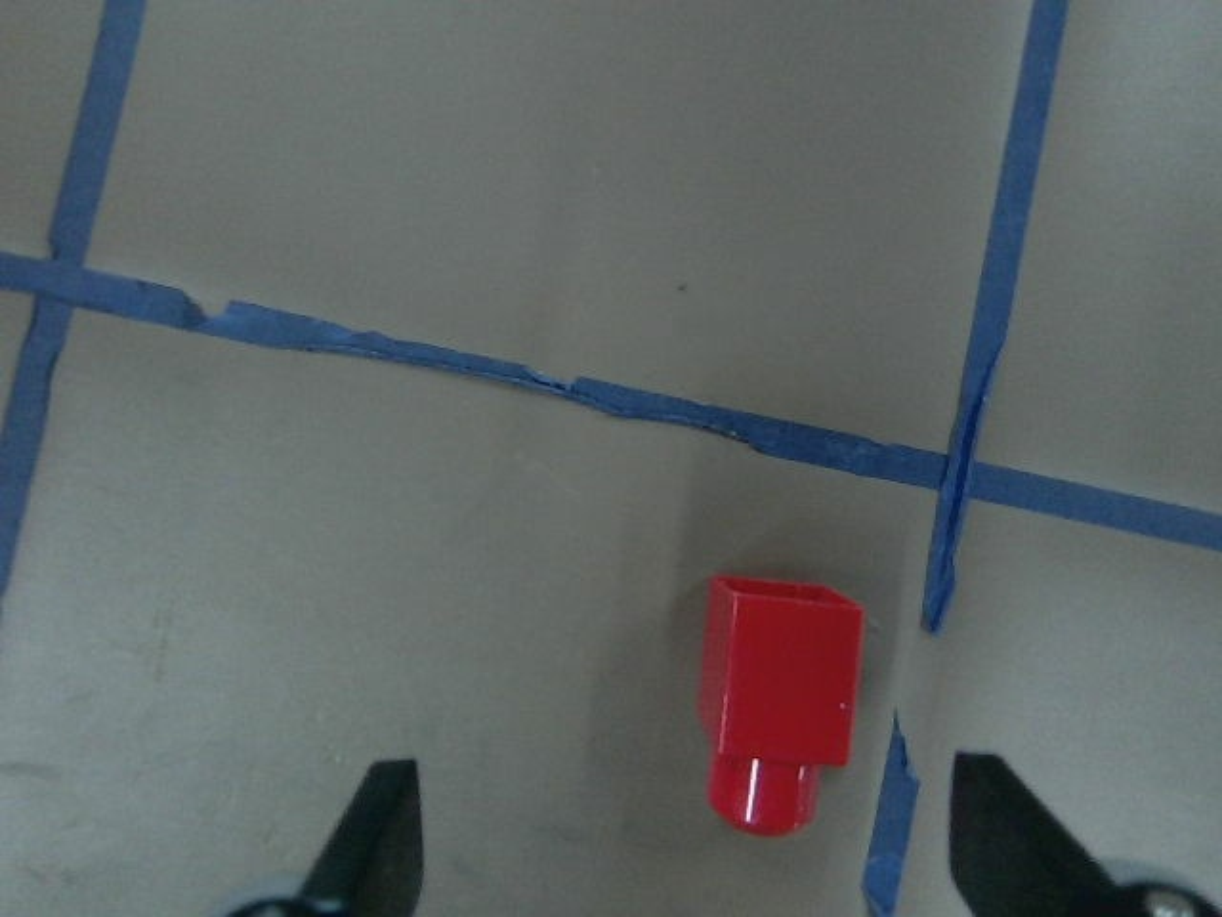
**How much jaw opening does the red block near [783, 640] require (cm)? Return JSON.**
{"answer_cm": 3.7}

